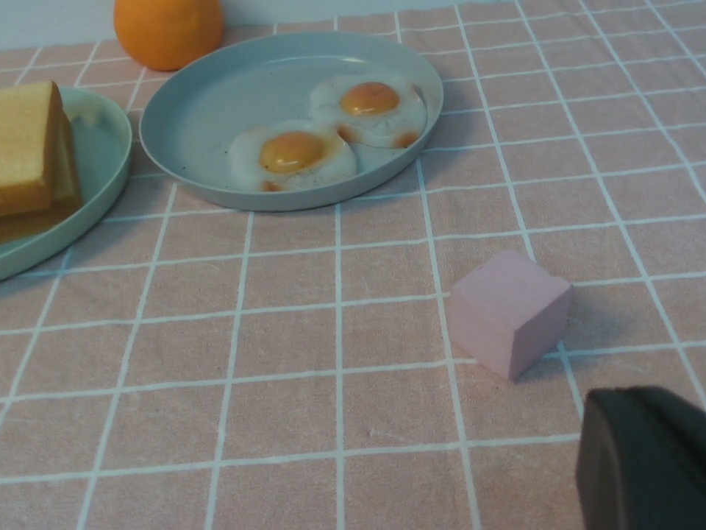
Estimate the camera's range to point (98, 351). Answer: roughly 31.0 centimetres
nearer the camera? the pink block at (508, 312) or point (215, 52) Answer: the pink block at (508, 312)
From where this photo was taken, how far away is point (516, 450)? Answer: roughly 25.4 centimetres
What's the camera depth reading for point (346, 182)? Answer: roughly 35.4 centimetres
